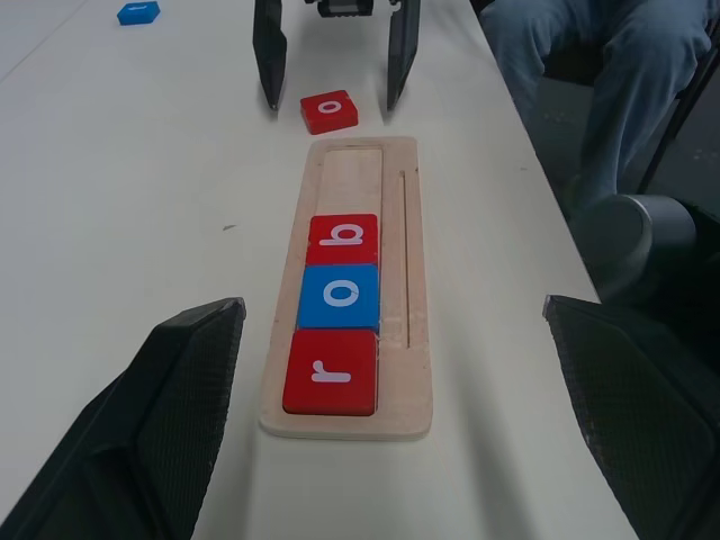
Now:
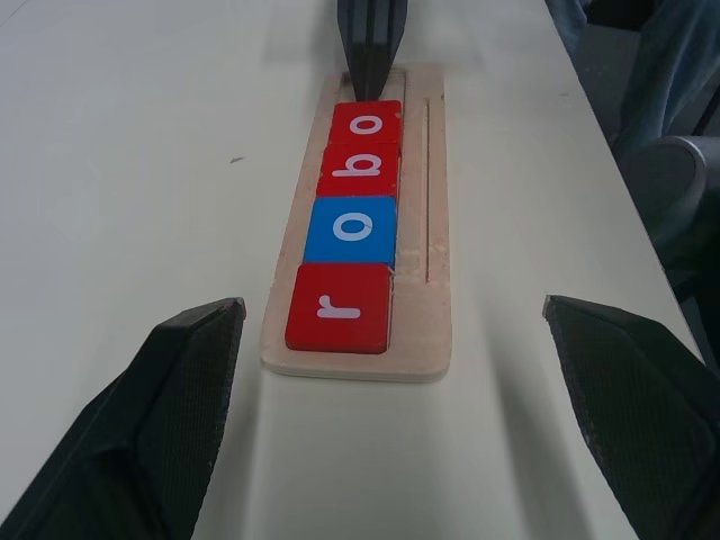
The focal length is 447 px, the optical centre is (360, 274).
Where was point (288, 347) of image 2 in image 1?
[285, 410]
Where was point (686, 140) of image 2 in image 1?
[634, 198]
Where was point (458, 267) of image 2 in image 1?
[435, 330]
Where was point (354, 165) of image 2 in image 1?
[339, 235]
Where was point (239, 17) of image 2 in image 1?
[226, 85]
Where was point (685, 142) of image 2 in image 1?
[633, 201]
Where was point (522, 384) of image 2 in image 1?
[494, 439]
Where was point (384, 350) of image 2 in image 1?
[372, 412]
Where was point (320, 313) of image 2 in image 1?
[313, 377]
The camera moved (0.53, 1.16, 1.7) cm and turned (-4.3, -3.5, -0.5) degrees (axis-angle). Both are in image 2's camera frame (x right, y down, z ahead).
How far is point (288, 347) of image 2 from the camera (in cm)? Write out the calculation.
Same point in image 1: (285, 410)
Lens distortion: small
Without the rotation = (285, 410) rotated by (4.3, 3.5, 0.5) degrees = (313, 373)
Disparity in y = 373 - 347 = 26 px
Pixels from centre = 373 - 274 = 99 px
Depth = (focal length * move down - pixels from centre * move ahead) / disparity = (447 * 1.16 - 99 * 1.7) / 26 = (518.52 - 168.3) / 26 = 350.22 / 26 = 13.5 cm
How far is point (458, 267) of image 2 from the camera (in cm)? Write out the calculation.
Same point in image 1: (435, 330)
Lens distortion: small
Without the rotation = (435, 330) rotated by (4.3, 3.5, 0.5) degrees = (462, 297)
Disparity in y = 297 - 267 = 30 px
Pixels from centre = 297 - 274 = 23 px
Depth = (focal length * move down - pixels from centre * move ahead) / disparity = (447 * 1.16 - 23 * 1.7) / 30 = (518.52 - 39.1) / 30 = 479.42 / 30 = 16.0 cm
